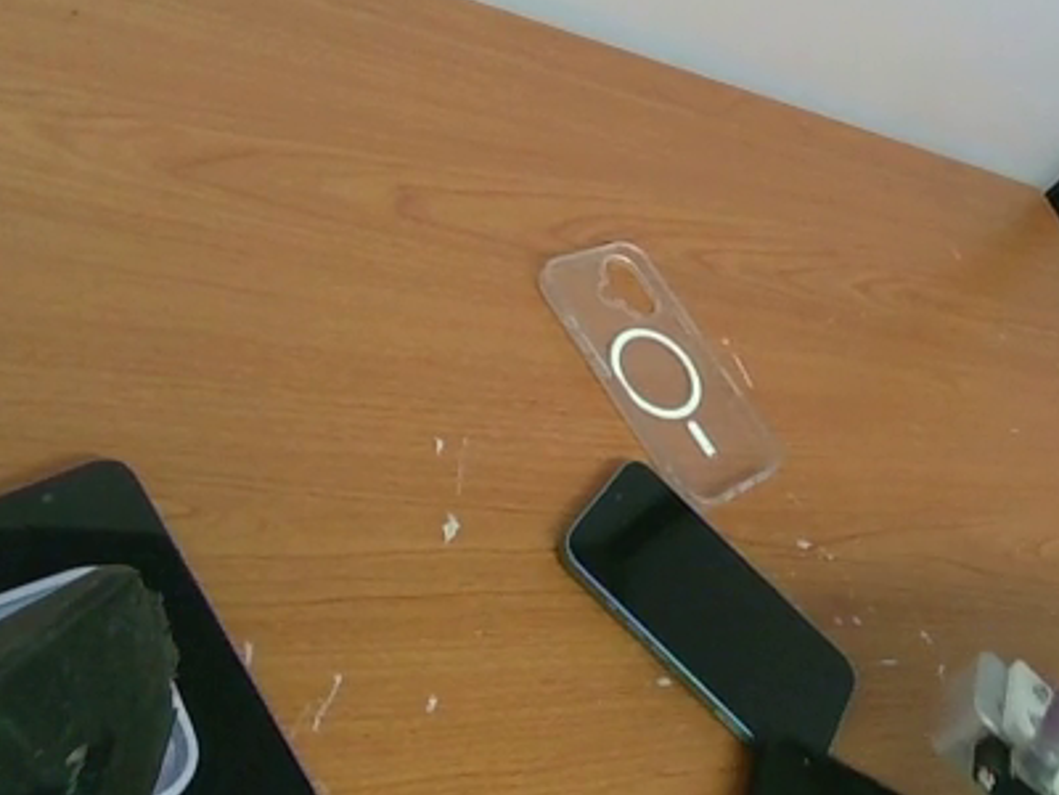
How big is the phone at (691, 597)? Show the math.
Real size ≈ 14.5 cm
Edge pixels: (593, 502), (833, 737)
Apparent size = sqrt((833 - 593)^2 + (737 - 502)^2) = 336 px
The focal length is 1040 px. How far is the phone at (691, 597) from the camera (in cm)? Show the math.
Depth = focal length * real size / apparent size = 1040 * 14.5 / 336 = 44.9 cm
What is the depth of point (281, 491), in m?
0.391
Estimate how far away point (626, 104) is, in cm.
69.9
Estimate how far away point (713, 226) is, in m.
0.662
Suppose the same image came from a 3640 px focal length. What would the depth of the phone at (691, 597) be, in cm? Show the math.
Depth = focal length * real size / apparent size = 3640 * 14.5 / 336 = 157.1 cm
